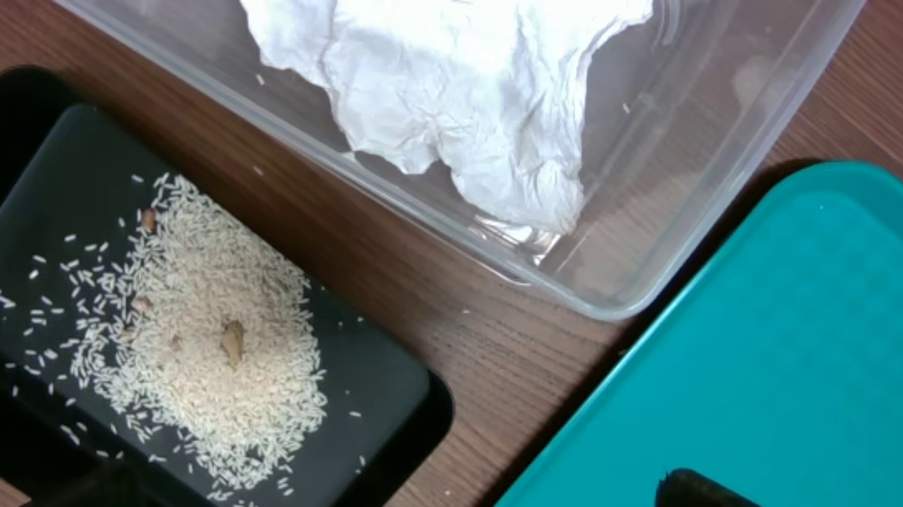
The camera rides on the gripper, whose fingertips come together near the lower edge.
Relative to where the hand is now, is the teal tray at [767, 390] left or right?
In this image, the teal tray sits on the gripper's right.
Would the teal tray remain out ahead of the end effector after it moves 5 in forward?
Yes.
